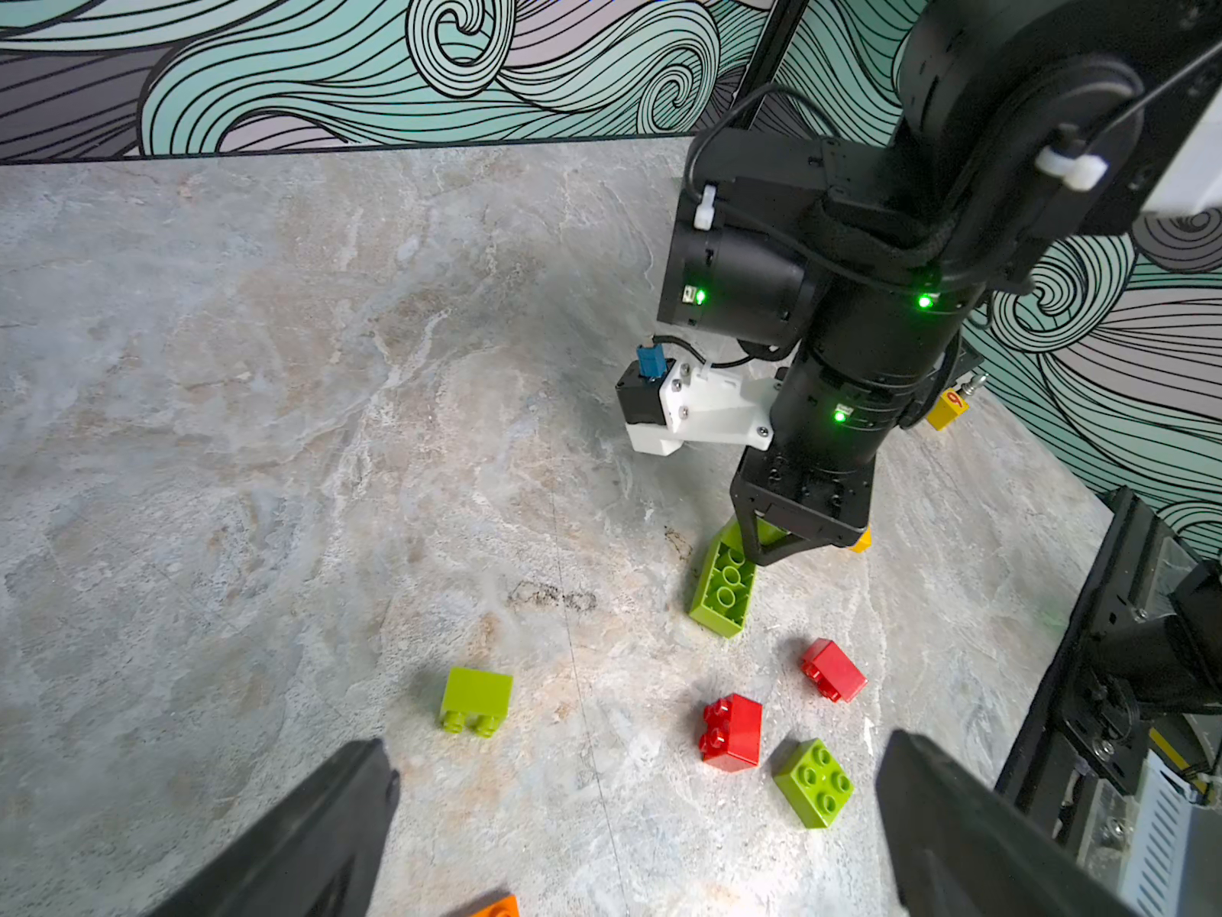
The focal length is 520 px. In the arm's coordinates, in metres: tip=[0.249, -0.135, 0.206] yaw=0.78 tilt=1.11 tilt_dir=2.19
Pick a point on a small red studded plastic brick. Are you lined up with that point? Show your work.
Small red studded plastic brick: at (838, 679)
Where the gripper would land if it went straight down: (504, 821)
Offset right in the picture ≈ 0.198 m
Offset up in the picture ≈ 0.072 m
Picture right, in the arm's axes = (cos(yaw), sin(yaw)) = (cos(0.78), sin(0.78)) = (0.711, 0.703)
Picture up, in the arm's axes = (-sin(yaw), cos(yaw)) = (-0.703, 0.711)
Move = offset right × picture right + offset up × picture up = 0.198 × (0.711, 0.703) + 0.072 × (-0.703, 0.711) = (0.090, 0.190) m
New position = tip + move = (0.249, -0.135) + (0.090, 0.190) = (0.339, 0.055) m
Distance to move = √(0.090² + 0.190²) = 0.210 m
Lined up (within 0.02 m)? 0.210 ≥ 0.02, so no
